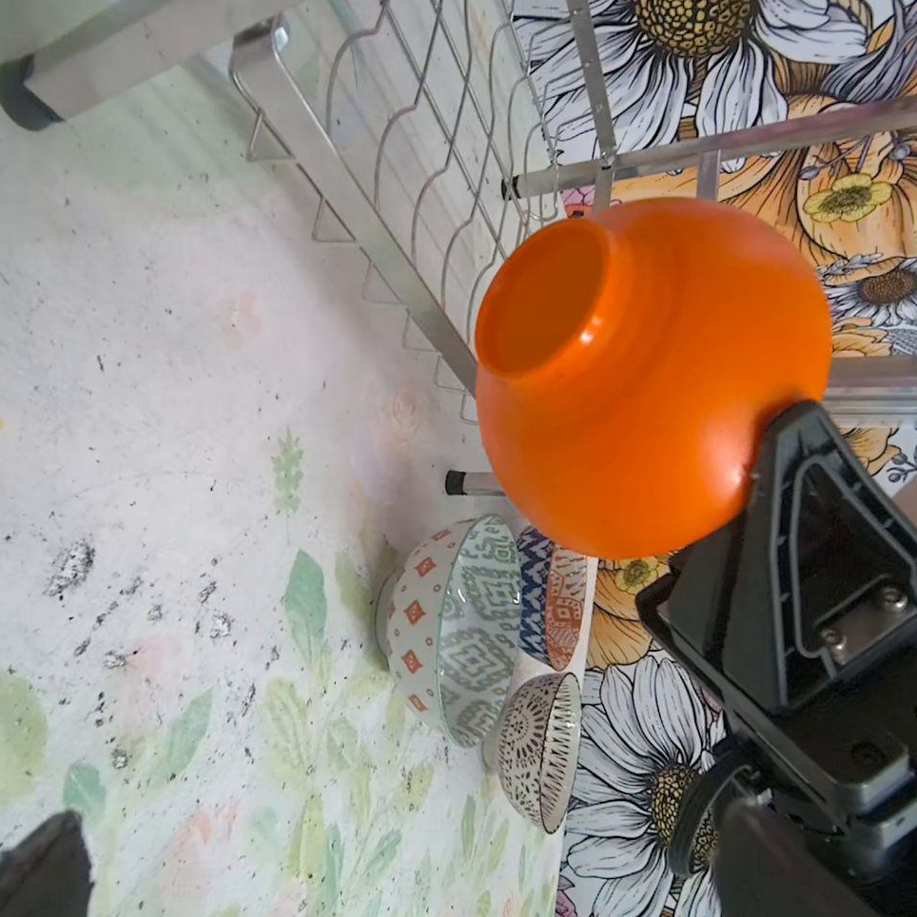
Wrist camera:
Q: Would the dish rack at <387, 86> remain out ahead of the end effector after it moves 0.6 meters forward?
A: no
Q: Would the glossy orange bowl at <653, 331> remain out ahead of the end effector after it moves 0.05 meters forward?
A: yes
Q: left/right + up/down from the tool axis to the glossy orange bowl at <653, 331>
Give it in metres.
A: right 0.067 and up 0.047
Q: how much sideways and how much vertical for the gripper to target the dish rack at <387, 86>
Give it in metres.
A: left 0.005 and up 0.113
